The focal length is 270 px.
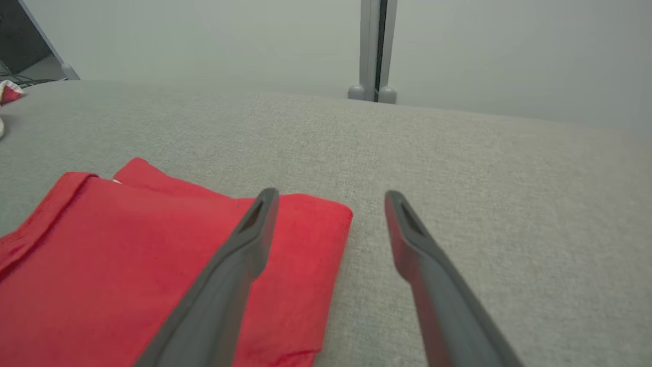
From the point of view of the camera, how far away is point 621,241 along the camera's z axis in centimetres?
17.5

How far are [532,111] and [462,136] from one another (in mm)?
395

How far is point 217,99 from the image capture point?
1.187ft

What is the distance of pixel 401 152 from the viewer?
9.92 inches

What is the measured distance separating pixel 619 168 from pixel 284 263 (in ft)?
1.002

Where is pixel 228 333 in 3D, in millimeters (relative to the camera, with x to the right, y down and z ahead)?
(-22, 35, 62)

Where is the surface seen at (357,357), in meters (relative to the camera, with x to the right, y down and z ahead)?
(0.017, 0.091, 0.140)

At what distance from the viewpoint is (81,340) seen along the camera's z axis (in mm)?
121

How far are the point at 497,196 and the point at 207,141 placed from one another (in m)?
0.270

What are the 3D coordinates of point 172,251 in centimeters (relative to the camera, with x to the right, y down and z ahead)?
(-8.6, 3.9, 15.4)

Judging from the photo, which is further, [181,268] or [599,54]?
[599,54]

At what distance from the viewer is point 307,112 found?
319 millimetres

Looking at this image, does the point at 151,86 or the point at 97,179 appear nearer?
the point at 97,179

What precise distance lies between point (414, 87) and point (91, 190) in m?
0.566

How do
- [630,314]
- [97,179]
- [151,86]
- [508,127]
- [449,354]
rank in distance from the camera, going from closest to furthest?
[449,354]
[630,314]
[97,179]
[508,127]
[151,86]

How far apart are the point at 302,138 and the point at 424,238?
0.207 metres

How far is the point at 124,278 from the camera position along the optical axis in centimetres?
14.5

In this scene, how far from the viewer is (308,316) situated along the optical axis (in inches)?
5.07

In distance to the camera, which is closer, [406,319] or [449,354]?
[449,354]

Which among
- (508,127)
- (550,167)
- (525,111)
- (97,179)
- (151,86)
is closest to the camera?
(97,179)

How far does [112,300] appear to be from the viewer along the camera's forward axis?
0.136m

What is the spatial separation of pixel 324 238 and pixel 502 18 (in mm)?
519

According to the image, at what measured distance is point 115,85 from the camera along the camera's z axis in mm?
424
